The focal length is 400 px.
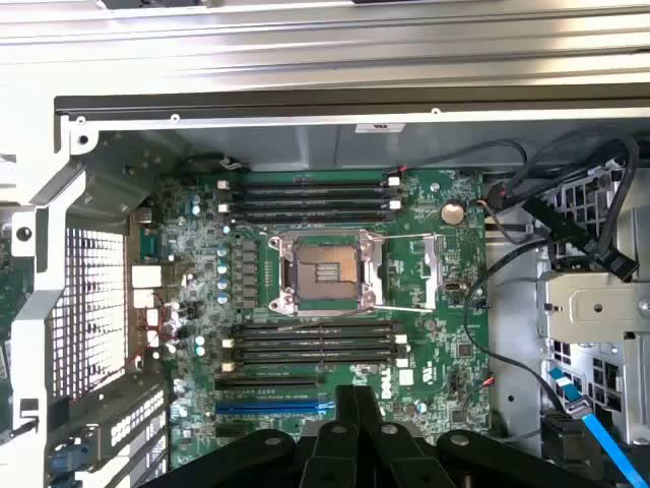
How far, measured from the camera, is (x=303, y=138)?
0.870 ft

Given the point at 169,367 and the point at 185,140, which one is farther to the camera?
the point at 169,367

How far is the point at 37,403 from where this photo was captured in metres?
0.205

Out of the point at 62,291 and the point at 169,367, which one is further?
the point at 169,367

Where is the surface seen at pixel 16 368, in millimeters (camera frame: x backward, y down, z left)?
(-205, 62, 159)

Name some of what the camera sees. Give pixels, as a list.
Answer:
- green motherboard (427,264)

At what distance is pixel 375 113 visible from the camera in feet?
0.689

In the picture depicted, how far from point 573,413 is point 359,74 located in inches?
12.64

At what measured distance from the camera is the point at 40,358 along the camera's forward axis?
20.5 centimetres

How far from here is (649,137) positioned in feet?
0.839

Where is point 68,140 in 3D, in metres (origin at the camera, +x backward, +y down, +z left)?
(-0.211, -0.057, 0.136)

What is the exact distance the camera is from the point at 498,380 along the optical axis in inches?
14.35

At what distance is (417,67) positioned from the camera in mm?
374

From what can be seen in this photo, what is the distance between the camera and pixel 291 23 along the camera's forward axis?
1.243 feet

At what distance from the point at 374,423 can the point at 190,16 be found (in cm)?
40.9

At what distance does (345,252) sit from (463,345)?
13.4cm

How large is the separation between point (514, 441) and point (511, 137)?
0.271 m

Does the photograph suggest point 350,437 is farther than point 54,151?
No
